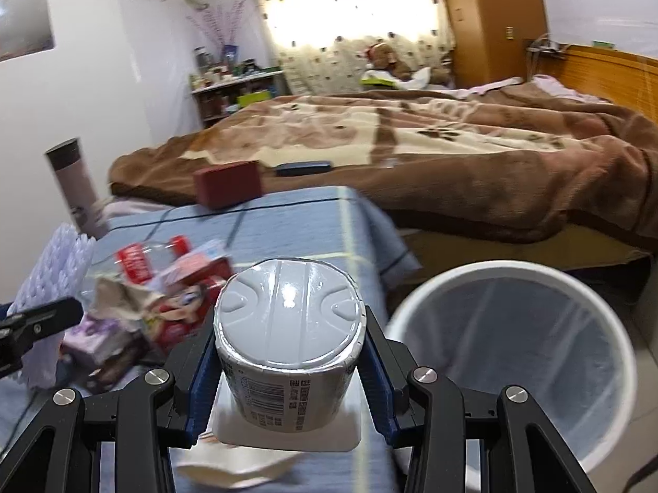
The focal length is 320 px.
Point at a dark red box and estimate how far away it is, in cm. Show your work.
Pixel: (236, 182)
Edge pixels: (224, 164), (232, 205)
Apparent size = √((232 - 224)² + (205 - 164)²) = 42 px
Physical size ≈ 7.0 cm
Distance = focal length × physical size / apparent size = 320 × 7.0 / 42 = 53.3 cm
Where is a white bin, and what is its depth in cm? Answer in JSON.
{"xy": [492, 326], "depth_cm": 29.4}
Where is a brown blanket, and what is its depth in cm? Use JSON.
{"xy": [512, 163], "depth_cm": 57.0}
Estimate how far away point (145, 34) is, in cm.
171.2
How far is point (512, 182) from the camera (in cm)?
55.4
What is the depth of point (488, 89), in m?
1.452
